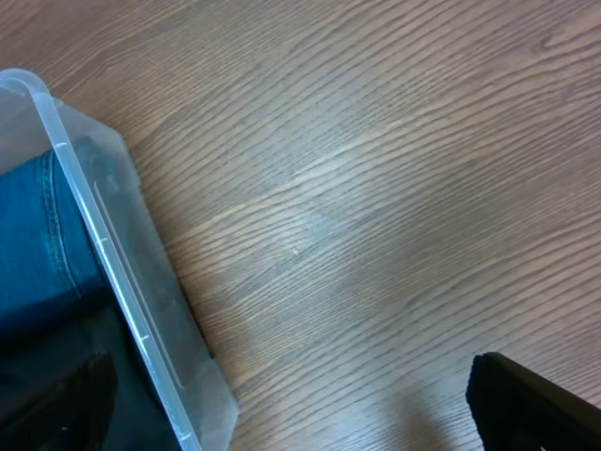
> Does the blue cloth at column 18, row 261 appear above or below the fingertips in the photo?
Above
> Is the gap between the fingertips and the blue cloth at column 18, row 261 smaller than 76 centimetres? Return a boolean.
True
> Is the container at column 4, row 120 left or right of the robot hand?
Left
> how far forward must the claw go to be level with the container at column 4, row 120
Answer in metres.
0.287 metres
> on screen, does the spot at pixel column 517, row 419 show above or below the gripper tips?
Below
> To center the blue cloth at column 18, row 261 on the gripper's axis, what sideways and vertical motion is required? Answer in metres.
0.260 metres left, 0.119 metres down
